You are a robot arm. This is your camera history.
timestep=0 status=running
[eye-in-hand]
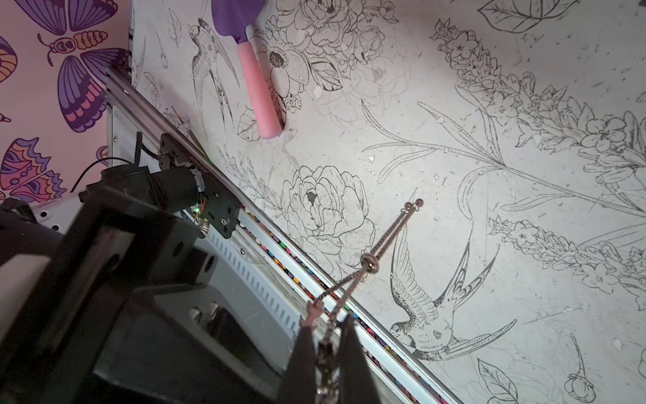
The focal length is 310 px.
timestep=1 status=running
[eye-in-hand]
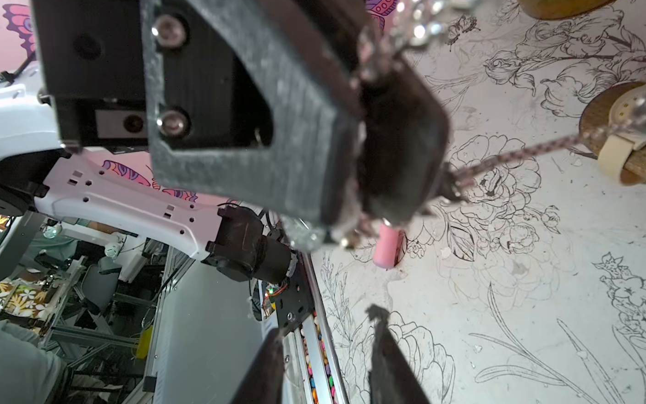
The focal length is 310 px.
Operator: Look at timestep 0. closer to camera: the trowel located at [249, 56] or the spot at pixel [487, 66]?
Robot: Closer: the spot at pixel [487, 66]
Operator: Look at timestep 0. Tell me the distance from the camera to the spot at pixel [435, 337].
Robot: 12.8 in or so.
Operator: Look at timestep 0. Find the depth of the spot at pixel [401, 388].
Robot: That's 14.8 in.
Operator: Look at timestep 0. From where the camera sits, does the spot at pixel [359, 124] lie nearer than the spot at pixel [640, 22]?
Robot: no
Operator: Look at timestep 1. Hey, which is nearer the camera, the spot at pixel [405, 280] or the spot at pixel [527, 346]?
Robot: Looks like the spot at pixel [527, 346].
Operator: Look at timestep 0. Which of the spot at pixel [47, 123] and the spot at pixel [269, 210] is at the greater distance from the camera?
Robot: The spot at pixel [47, 123] is the farther one.
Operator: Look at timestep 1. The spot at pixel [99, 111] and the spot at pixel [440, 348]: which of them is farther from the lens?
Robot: The spot at pixel [440, 348] lies farther out.
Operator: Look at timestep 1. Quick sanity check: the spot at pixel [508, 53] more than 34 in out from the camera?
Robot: no
